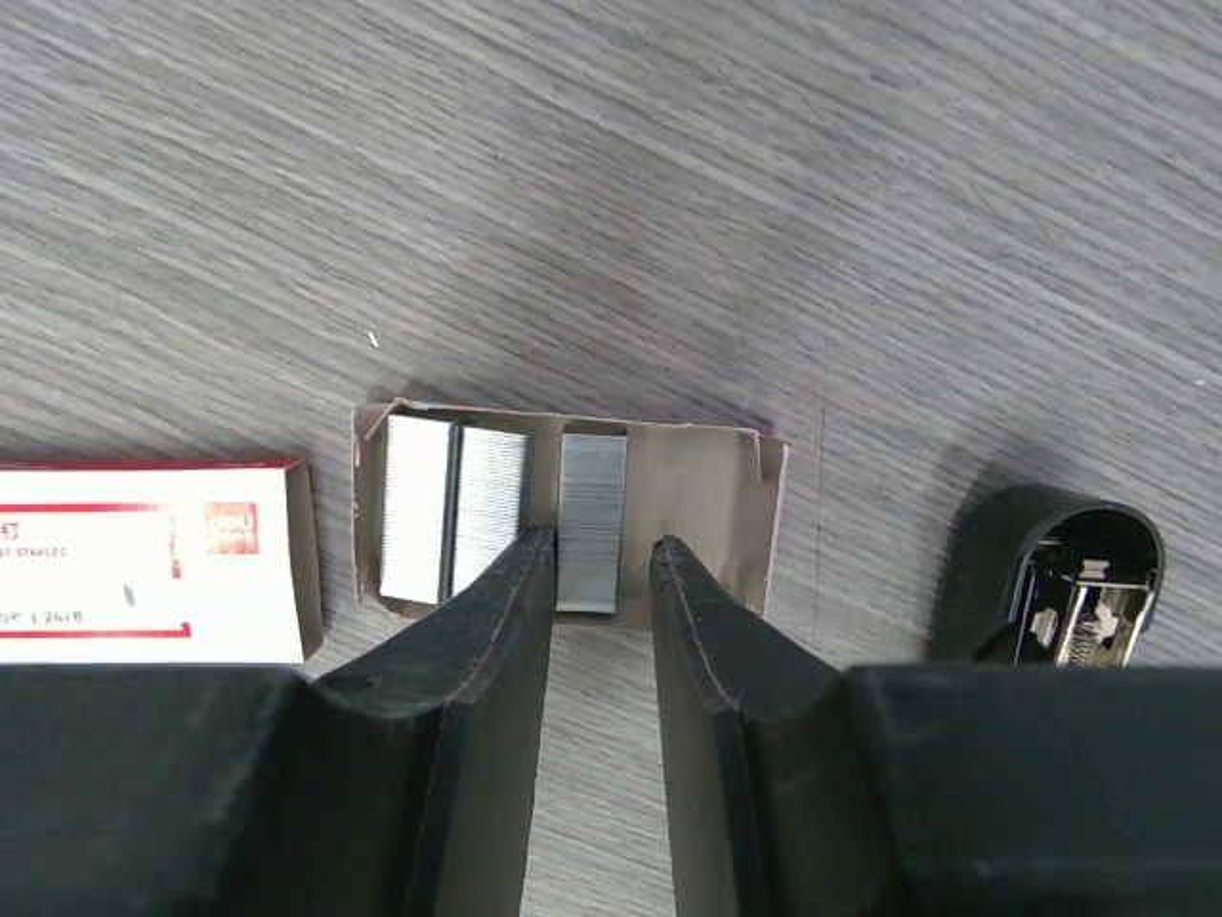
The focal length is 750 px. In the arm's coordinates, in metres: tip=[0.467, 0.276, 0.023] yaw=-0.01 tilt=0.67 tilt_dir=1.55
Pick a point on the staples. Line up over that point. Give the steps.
Staples: at (592, 514)
Going straight down, the gripper lands at: (599, 548)
Offset right in the image: about -0.002 m
Offset up in the image: about 0.008 m
Image right, in the arm's axes = (cos(yaw), sin(yaw)) = (cos(-0.01), sin(-0.01)) = (1.000, -0.010)
Image up, in the arm's axes = (-sin(yaw), cos(yaw)) = (0.010, 1.000)
Move = offset right * image right + offset up * image up = -0.002 * (1.000, -0.010) + 0.008 * (0.010, 1.000) = (-0.002, 0.008) m
Target = tip + move = (0.467, 0.276) + (-0.002, 0.008) = (0.465, 0.284) m
Distance to move = sqrt((-0.002)^2 + 0.008^2) = 0.008 m
Already lined up (within 0.02 m)? 0.008 < 0.02, so yes
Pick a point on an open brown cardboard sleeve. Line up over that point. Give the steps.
Open brown cardboard sleeve: at (707, 501)
Going straight down, the gripper lands at: (599, 548)
Offset right in the image: about 0.021 m
Offset up in the image: about 0.010 m
Image right, in the arm's axes = (cos(yaw), sin(yaw)) = (cos(-0.01), sin(-0.01)) = (1.000, -0.010)
Image up, in the arm's axes = (-sin(yaw), cos(yaw)) = (0.010, 1.000)
Move = offset right * image right + offset up * image up = 0.021 * (1.000, -0.010) + 0.010 * (0.010, 1.000) = (0.021, 0.010) m
Target = tip + move = (0.467, 0.276) + (0.021, 0.010) = (0.488, 0.286) m
Distance to move = sqrt(0.021^2 + 0.010^2) = 0.023 m
Already lined up (within 0.02 m)? 0.023 >= 0.02, so no
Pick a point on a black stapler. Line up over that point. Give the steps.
Black stapler: at (1051, 570)
Going straight down, the gripper lands at: (599, 548)
Offset right in the image: about 0.077 m
Offset up in the image: about 0.004 m
Image right, in the arm's axes = (cos(yaw), sin(yaw)) = (cos(-0.01), sin(-0.01)) = (1.000, -0.010)
Image up, in the arm's axes = (-sin(yaw), cos(yaw)) = (0.010, 1.000)
Move = offset right * image right + offset up * image up = 0.077 * (1.000, -0.010) + 0.004 * (0.010, 1.000) = (0.077, 0.003) m
Target = tip + move = (0.467, 0.276) + (0.077, 0.003) = (0.544, 0.279) m
Distance to move = sqrt(0.077^2 + 0.003^2) = 0.077 m
Already lined up (within 0.02 m)? 0.077 >= 0.02, so no
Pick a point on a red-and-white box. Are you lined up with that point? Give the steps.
Red-and-white box: at (153, 554)
Going straight down, the gripper lands at: (599, 548)
Offset right in the image: about -0.083 m
Offset up in the image: about 0.001 m
Image right, in the arm's axes = (cos(yaw), sin(yaw)) = (cos(-0.01), sin(-0.01)) = (1.000, -0.010)
Image up, in the arm's axes = (-sin(yaw), cos(yaw)) = (0.010, 1.000)
Move = offset right * image right + offset up * image up = -0.083 * (1.000, -0.010) + 0.001 * (0.010, 1.000) = (-0.083, 0.002) m
Target = tip + move = (0.467, 0.276) + (-0.083, 0.002) = (0.384, 0.278) m
Distance to move = sqrt((-0.083)^2 + 0.002^2) = 0.083 m
Lined up (within 0.02 m)? 0.083 >= 0.02, so no
